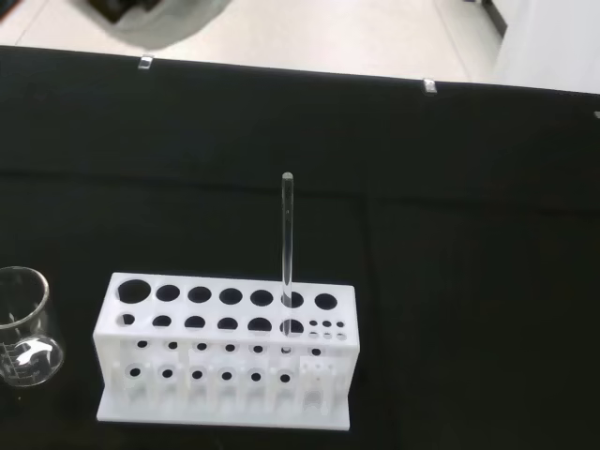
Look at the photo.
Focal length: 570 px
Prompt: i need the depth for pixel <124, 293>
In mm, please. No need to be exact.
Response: about 534 mm

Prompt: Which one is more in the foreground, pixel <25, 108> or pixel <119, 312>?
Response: pixel <119, 312>

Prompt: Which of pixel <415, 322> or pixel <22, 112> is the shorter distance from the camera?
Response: pixel <415, 322>

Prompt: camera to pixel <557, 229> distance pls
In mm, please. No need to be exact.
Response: about 770 mm

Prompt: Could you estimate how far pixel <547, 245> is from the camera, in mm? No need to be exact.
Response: about 745 mm

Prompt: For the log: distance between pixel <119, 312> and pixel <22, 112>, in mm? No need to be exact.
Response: about 498 mm

